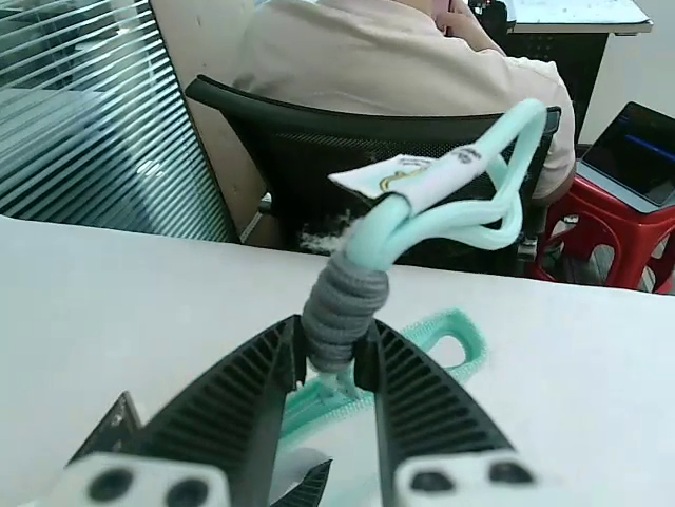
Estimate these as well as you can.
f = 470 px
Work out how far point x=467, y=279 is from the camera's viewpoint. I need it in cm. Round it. Roughly 59 cm from the viewpoint.
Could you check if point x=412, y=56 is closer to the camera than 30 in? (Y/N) Y
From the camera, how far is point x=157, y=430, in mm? Approximately 88 mm.
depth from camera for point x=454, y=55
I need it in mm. 567 mm or so.
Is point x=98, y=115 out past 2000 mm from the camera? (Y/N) N
